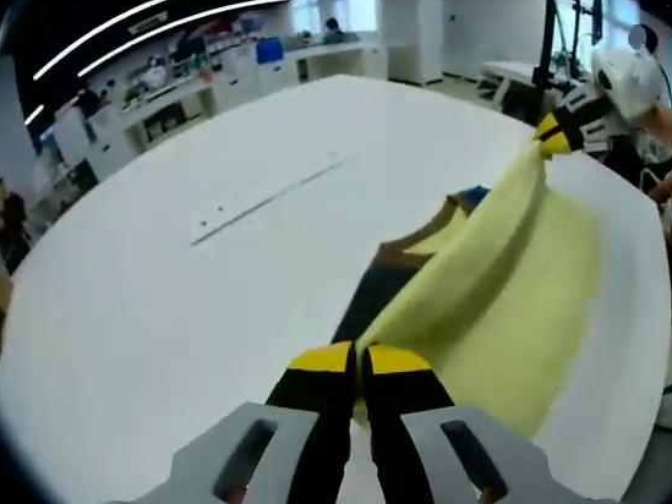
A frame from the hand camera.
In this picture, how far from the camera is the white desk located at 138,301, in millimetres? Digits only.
250
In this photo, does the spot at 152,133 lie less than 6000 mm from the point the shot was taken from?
Yes.
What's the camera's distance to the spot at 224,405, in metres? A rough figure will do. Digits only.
0.17
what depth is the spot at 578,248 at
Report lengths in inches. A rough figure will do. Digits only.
8
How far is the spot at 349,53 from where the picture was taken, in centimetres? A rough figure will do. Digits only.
227
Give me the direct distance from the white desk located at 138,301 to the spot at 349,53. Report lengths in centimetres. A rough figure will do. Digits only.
305
